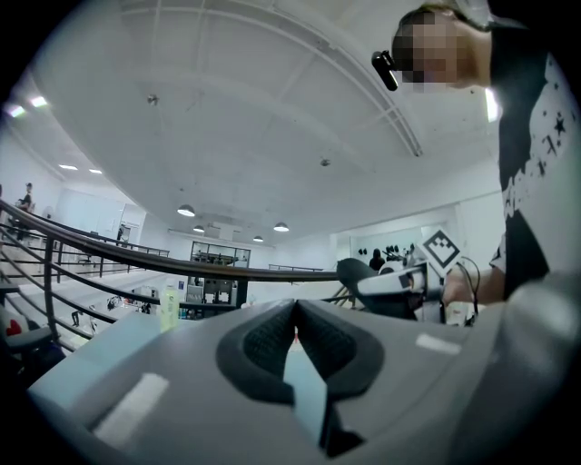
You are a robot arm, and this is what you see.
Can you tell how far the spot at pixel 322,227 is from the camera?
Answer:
Roughly 461.2 cm.
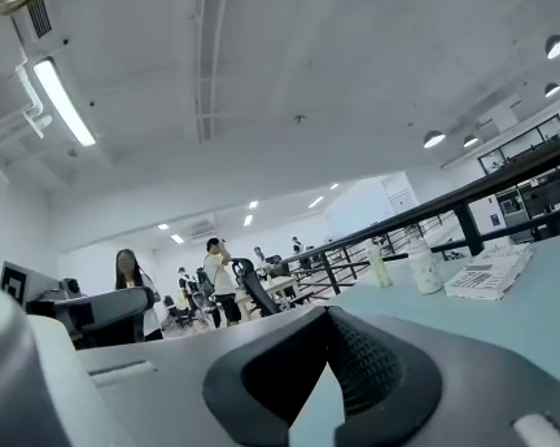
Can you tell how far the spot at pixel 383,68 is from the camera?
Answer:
Roughly 252.2 cm.
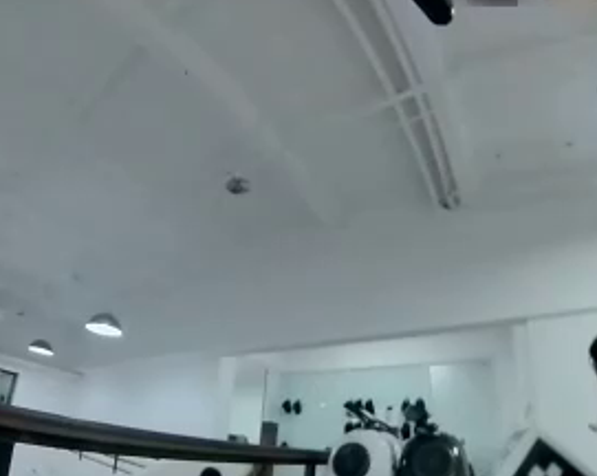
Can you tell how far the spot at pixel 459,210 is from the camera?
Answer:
Roughly 365.5 cm.
